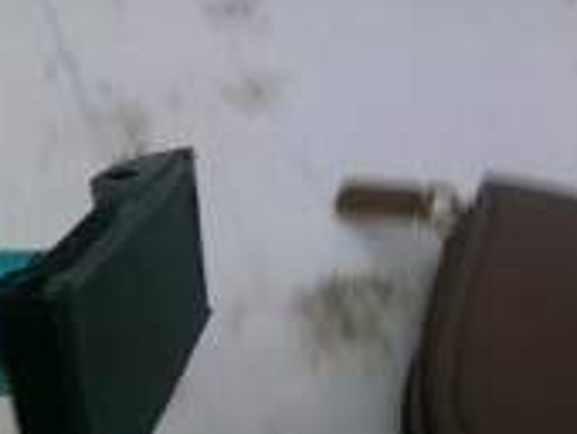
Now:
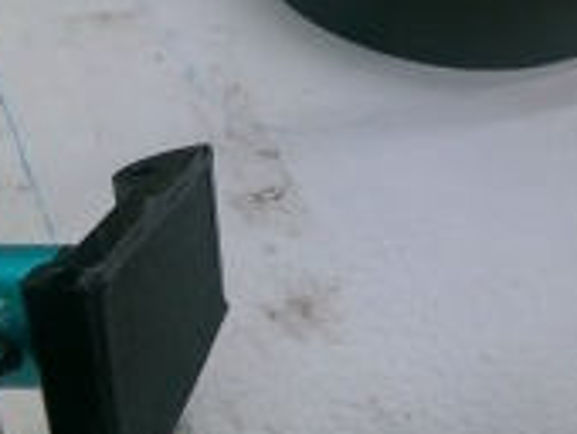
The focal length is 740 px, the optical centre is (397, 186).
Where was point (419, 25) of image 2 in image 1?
out of view
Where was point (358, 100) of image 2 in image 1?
out of view
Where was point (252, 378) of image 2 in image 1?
[208, 138]
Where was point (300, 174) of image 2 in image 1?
out of view
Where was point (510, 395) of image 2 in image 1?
[420, 169]
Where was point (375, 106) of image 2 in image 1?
out of view
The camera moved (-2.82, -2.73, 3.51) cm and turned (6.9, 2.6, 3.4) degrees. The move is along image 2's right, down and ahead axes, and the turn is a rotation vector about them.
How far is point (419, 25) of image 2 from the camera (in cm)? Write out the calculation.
Match in image 1: out of view, so can't triangulate
Depth by eye ≈ 24.7 cm
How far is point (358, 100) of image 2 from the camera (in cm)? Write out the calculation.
Match in image 1: out of view, so can't triangulate
Depth by eye ≈ 23.7 cm
